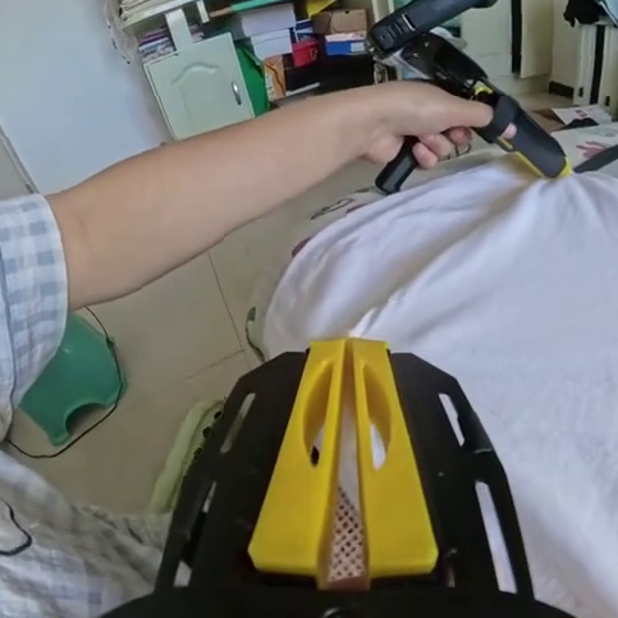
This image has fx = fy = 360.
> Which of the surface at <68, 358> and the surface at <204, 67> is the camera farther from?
the surface at <204, 67>
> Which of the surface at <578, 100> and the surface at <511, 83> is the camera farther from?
the surface at <511, 83>
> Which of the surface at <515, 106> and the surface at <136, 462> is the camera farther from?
the surface at <136, 462>
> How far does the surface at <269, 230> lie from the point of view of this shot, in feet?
4.2 feet
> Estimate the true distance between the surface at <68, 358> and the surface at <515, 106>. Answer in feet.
3.3 feet
